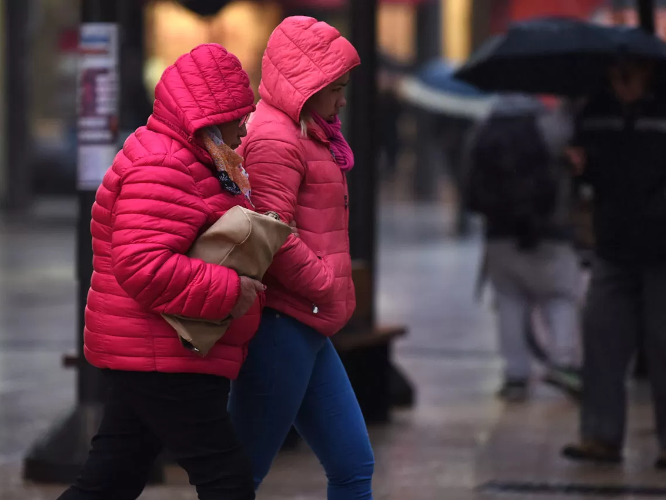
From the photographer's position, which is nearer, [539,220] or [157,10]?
[539,220]

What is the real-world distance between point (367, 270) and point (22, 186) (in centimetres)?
3186

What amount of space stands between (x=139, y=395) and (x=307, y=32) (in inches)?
48.4

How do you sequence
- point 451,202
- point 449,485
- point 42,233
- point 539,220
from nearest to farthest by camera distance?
1. point 449,485
2. point 539,220
3. point 42,233
4. point 451,202

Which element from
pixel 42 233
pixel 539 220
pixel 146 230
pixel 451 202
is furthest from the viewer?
pixel 451 202

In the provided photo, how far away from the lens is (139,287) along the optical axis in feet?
22.5

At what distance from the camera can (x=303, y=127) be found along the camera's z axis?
7.88 meters

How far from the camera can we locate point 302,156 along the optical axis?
779cm

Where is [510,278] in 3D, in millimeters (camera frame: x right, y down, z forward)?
(1007, 162, 16196)

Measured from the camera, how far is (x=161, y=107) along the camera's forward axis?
720cm

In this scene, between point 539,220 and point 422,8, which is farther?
point 422,8

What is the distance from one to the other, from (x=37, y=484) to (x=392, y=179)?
57.3m

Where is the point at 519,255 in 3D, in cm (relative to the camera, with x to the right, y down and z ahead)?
(105, 3, 1598)

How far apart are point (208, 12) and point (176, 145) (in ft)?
42.5

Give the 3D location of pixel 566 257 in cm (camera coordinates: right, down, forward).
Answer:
(131, 4, 1597)

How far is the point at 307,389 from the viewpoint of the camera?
318 inches

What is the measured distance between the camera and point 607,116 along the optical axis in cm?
1235

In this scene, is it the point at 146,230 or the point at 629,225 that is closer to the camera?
the point at 146,230

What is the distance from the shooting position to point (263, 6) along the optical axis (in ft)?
168

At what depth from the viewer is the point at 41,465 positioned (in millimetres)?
11635

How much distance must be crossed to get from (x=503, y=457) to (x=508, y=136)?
11.4 feet

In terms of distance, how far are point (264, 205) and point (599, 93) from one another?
5.24 m

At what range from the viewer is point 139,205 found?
6875 millimetres
